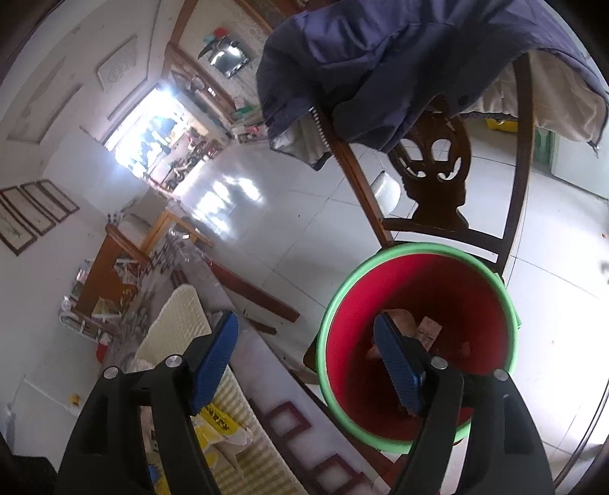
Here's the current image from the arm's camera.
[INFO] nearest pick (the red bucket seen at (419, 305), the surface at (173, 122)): the red bucket seen at (419, 305)
